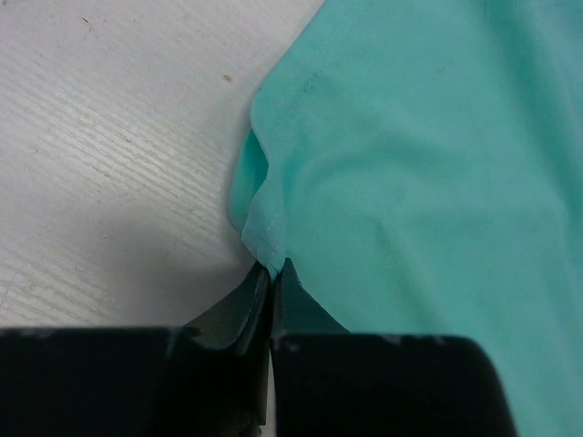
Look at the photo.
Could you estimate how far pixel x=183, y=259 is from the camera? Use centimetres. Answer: Maybe 14.1 cm.
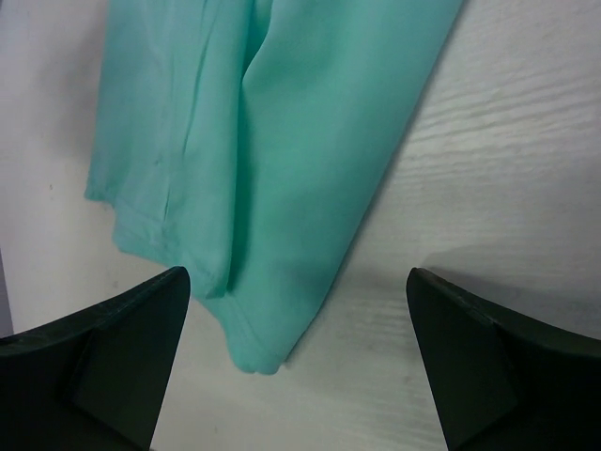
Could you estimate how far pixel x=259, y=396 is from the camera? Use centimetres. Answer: Maybe 21.9 cm.
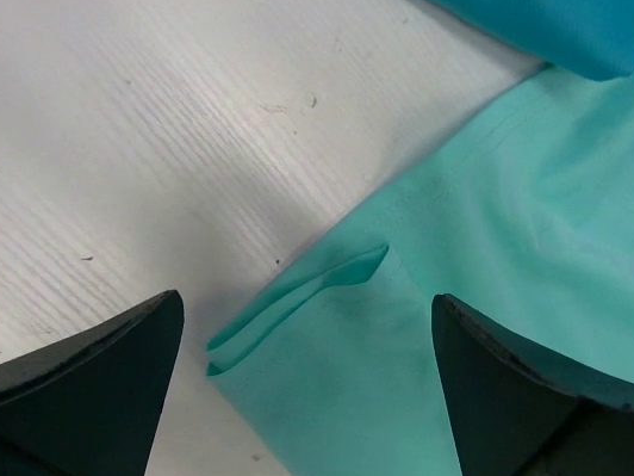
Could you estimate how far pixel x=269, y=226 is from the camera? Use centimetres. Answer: Maybe 20.1 cm.
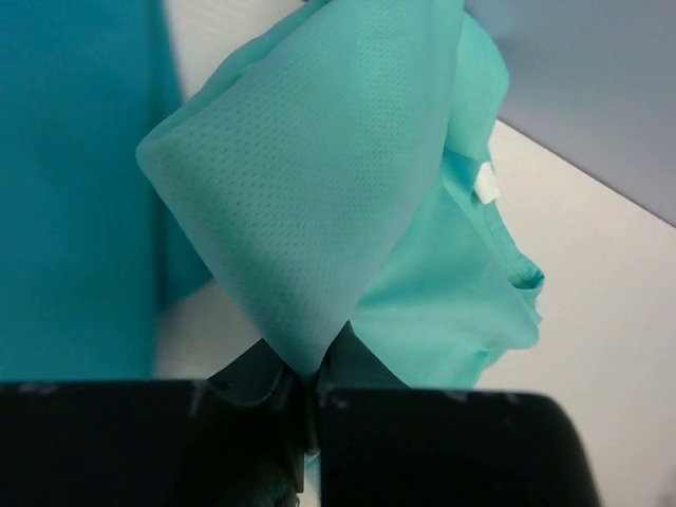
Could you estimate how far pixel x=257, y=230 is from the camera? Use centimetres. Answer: Maybe 8.5 cm.
